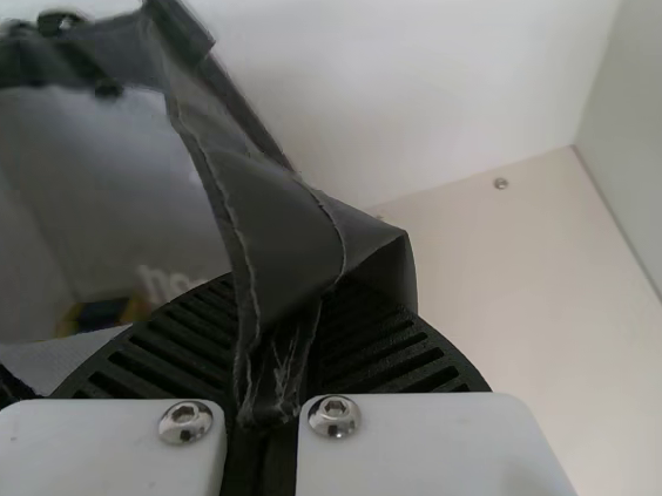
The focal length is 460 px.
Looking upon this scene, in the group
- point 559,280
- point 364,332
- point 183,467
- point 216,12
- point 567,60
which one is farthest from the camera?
point 559,280

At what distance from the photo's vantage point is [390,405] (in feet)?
0.225

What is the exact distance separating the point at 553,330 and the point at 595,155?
18.1 centimetres

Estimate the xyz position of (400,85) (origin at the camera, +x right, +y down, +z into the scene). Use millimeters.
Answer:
(58, -137, 386)

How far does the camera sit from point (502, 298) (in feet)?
1.491

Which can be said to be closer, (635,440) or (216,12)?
(216,12)

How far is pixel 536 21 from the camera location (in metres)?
0.353

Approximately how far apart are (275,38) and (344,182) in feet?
0.623

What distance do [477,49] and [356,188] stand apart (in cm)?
18.6

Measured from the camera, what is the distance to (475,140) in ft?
1.535

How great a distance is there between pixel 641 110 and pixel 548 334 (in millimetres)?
204

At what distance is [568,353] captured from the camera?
418 millimetres

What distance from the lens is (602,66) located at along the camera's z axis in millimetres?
400

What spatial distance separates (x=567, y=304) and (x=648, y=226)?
0.096 metres

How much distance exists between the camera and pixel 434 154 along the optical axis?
1.556 ft

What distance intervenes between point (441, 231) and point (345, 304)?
16.52 inches

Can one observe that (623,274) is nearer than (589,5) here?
No

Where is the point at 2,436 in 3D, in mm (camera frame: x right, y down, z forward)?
(-46, 27, 63)

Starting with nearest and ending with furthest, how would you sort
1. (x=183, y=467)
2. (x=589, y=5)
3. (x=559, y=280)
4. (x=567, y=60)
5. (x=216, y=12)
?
(x=183, y=467) → (x=216, y=12) → (x=589, y=5) → (x=567, y=60) → (x=559, y=280)

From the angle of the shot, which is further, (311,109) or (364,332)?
(311,109)

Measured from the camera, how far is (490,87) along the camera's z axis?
406 millimetres

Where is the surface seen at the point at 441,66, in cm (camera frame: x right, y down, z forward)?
(9.0, -14.9, 37.6)

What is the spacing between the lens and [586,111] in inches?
17.82
